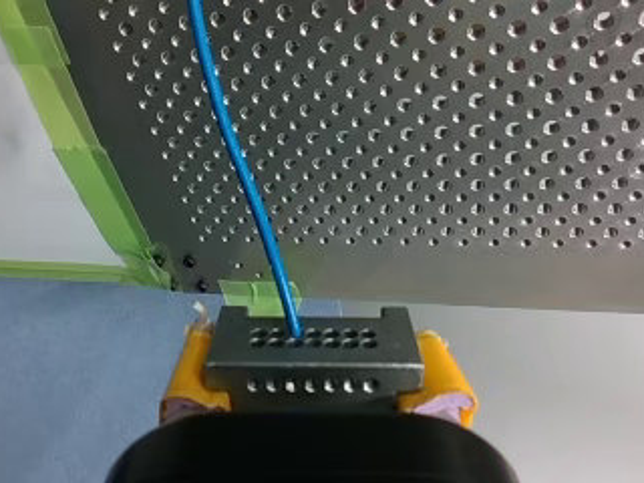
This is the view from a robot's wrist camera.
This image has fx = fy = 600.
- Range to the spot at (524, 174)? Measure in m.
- about 0.374 m
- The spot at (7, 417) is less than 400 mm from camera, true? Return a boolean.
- false
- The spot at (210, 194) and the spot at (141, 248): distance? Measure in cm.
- about 10.3 cm
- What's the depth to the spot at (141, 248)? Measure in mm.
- about 506 mm
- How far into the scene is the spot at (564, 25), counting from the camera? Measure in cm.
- about 30.8 cm
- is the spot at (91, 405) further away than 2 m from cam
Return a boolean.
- false
